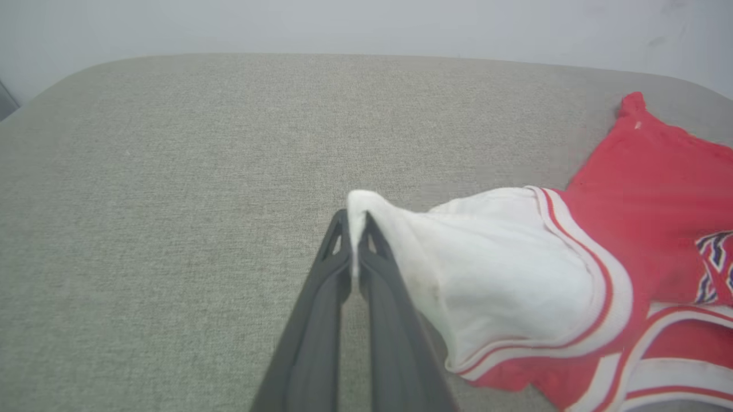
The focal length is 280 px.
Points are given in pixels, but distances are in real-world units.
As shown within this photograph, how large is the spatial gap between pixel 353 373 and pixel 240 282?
81 mm

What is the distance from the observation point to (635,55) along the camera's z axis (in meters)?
0.63

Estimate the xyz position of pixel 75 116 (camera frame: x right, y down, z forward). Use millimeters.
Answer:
(-293, -81, 265)

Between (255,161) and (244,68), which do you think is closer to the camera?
(255,161)

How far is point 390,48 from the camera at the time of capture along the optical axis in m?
0.58

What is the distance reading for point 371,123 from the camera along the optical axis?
0.27 metres

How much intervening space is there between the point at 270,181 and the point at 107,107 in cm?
21.9

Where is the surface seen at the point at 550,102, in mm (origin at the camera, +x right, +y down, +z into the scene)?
(218, -112, 326)

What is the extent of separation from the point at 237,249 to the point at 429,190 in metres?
0.14

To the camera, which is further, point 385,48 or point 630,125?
point 385,48

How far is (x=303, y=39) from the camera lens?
0.55 meters

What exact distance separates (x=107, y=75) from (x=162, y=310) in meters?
0.35

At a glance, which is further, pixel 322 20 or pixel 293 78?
pixel 322 20

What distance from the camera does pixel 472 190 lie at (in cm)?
21.9

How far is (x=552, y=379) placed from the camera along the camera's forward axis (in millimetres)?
133

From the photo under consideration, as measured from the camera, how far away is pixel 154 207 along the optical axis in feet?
0.62

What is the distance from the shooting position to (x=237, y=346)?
0.14 meters
